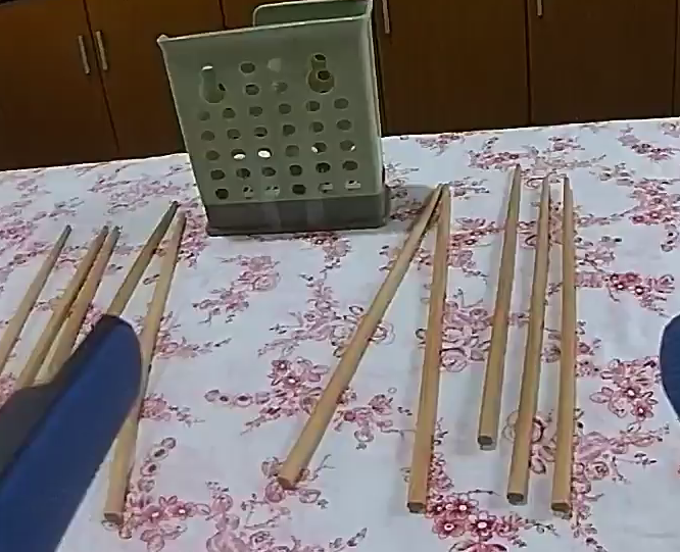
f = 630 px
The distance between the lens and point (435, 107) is 60 inches.
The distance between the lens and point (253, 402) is 12 inches.
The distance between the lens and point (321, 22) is 13 inches.
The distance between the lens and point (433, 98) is 60 inches.
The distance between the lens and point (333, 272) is 15 inches.
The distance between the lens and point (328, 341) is 13 inches.
